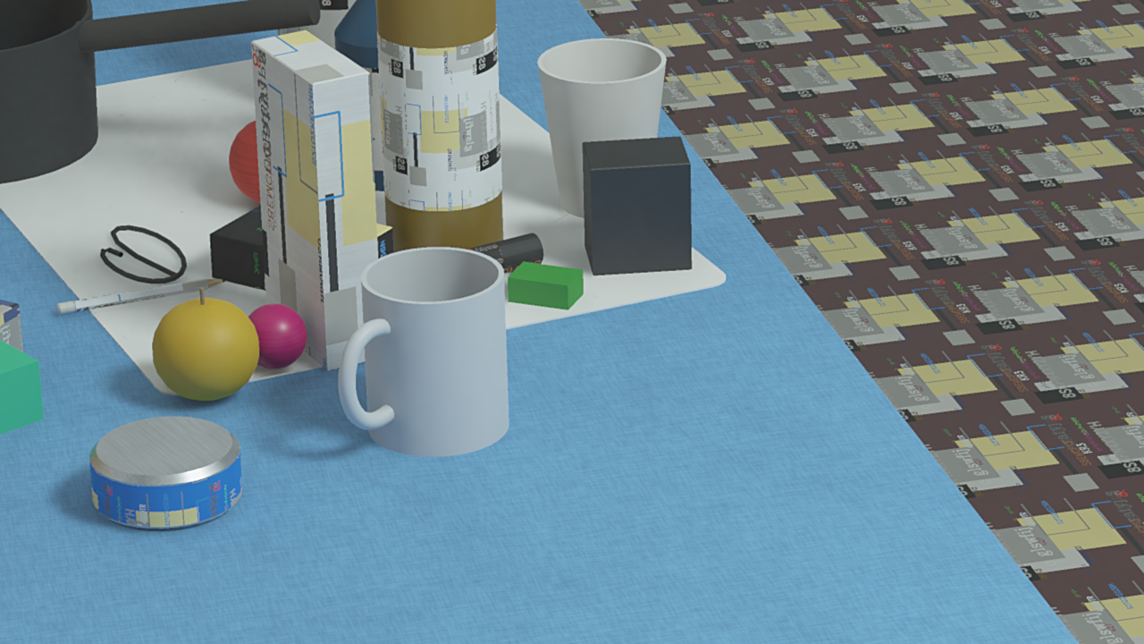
Q: Ranking pixel 467,375 and pixel 258,4 by distance from the camera, which comes out farther? Answer in JSON.
A: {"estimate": "pixel 258,4"}
Q: Ranking the can at 165,473 and the cup at 597,102 by distance from the camera, which comes out farther? Answer in JSON.
A: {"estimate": "cup"}
Q: Ranking pixel 1031,556 and pixel 325,105 by distance from the camera, which comes out farther? Answer in JSON.
A: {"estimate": "pixel 1031,556"}
Q: How far from the camera would you say the mug at 430,352 is? I need it in feet. Answer in JSON.
A: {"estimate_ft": 7.7}
Q: Let me know the depth of pixel 384,391. I need it in feet. Answer in JSON.
A: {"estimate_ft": 7.8}
Q: What's the distance between pixel 258,4 and the mug at 430,352? I need it in feet. Answer in JSON.
A: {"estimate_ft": 1.6}
